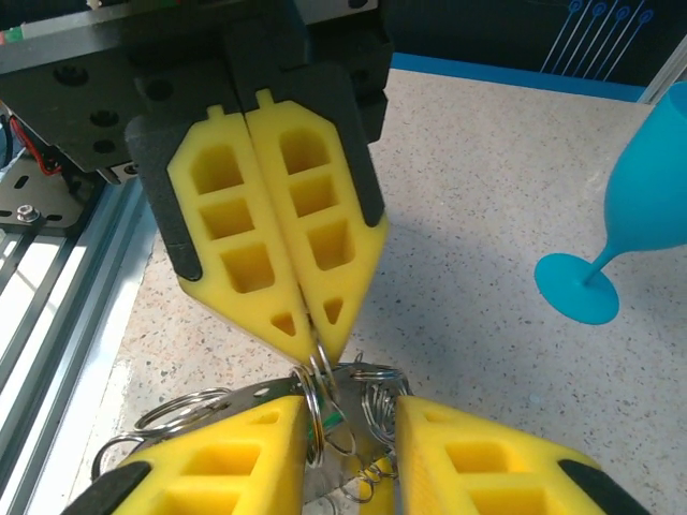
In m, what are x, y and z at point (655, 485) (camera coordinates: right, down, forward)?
(0.197, 0.142, 0.264)

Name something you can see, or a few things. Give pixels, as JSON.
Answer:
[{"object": "keyring", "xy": [315, 378]}]

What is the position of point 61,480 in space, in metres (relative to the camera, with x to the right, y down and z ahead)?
(-0.149, 0.115, 0.218)

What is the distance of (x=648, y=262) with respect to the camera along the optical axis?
0.398 m

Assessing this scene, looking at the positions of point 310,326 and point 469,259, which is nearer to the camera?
point 310,326

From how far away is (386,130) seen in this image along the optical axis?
0.470 m

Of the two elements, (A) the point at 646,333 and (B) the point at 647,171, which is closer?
(B) the point at 647,171

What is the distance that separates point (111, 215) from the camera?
339 millimetres

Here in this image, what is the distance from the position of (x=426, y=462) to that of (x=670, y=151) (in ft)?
0.858

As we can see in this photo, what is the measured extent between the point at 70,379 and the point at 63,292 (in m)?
0.065

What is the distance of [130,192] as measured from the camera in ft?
1.192

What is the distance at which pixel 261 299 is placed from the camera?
9.6cm

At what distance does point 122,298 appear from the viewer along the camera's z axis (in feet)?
0.972

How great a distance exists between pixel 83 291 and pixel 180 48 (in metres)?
0.256

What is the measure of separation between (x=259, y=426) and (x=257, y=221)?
4.4 cm

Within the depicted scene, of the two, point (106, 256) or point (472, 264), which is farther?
point (472, 264)

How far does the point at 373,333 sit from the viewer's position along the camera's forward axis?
303 mm

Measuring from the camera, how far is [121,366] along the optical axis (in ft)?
0.850
